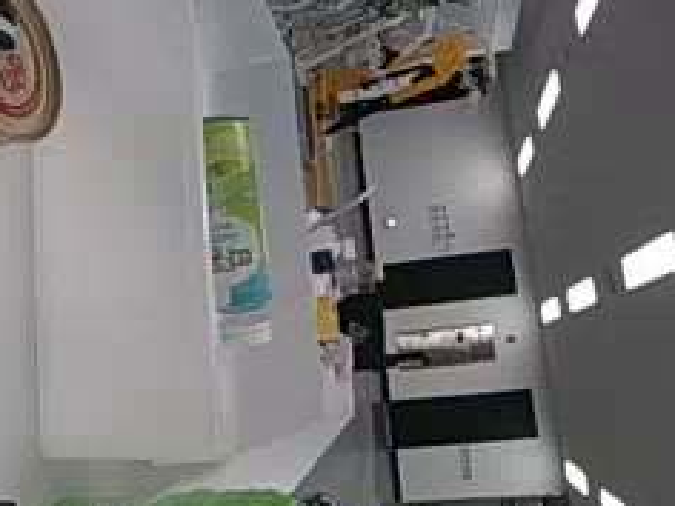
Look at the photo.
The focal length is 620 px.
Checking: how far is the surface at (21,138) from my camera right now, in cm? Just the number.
25.6
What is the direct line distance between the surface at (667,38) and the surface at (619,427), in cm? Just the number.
363.0
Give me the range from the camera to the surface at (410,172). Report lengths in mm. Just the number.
9460
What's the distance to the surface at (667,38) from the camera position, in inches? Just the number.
166.1
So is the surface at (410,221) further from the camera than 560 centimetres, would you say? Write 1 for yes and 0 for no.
1
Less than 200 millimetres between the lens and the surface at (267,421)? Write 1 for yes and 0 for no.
0
